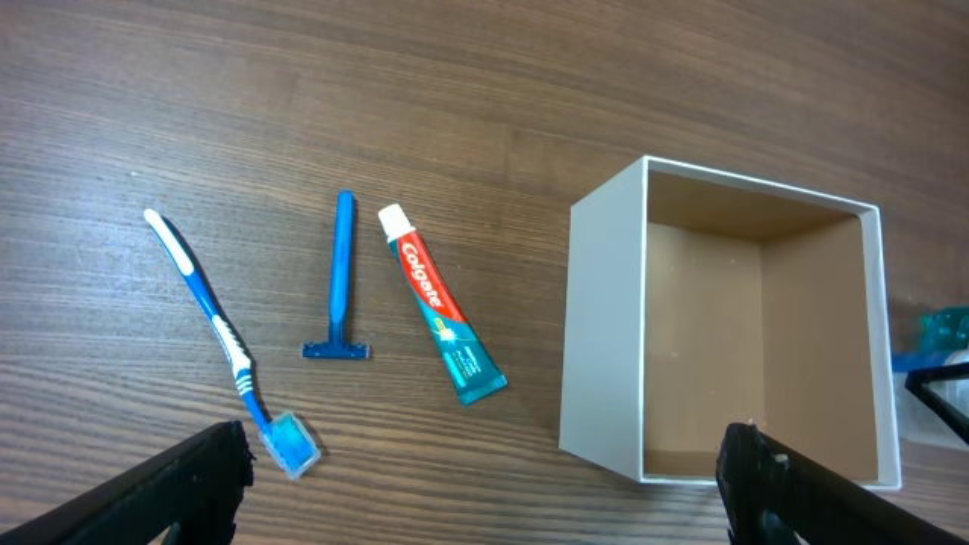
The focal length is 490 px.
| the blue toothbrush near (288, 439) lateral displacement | left 0.119 metres |
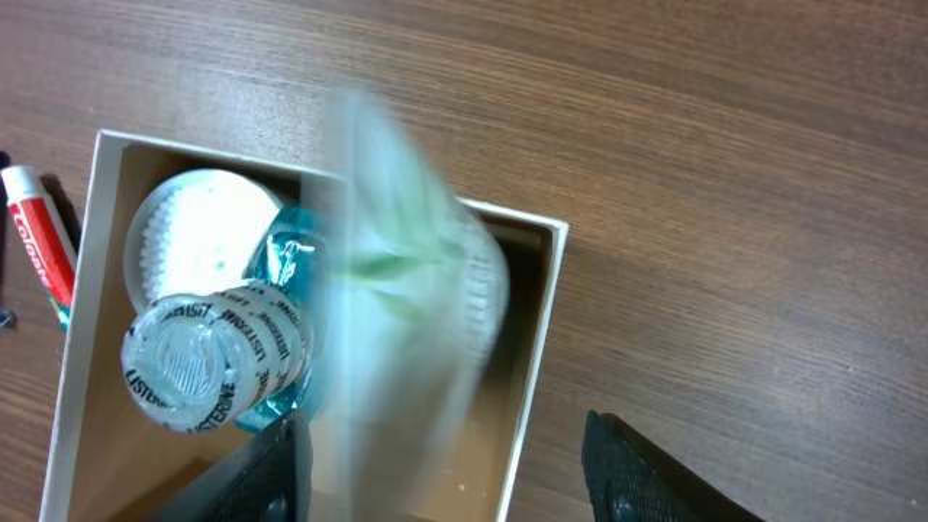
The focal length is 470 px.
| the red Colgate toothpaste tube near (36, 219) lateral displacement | left 0.254 metres |
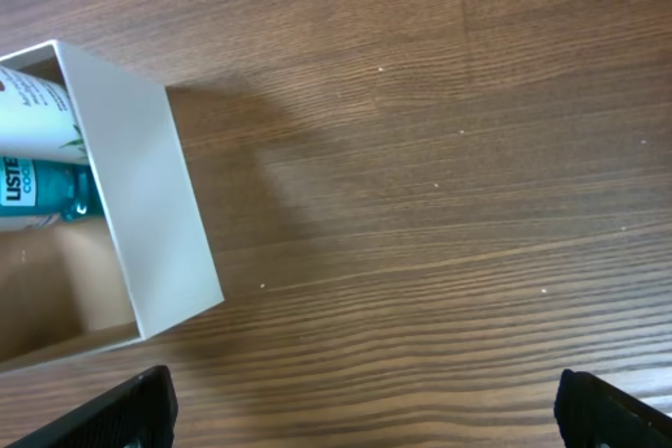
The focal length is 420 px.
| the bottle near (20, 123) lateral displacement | left 0.195 metres |
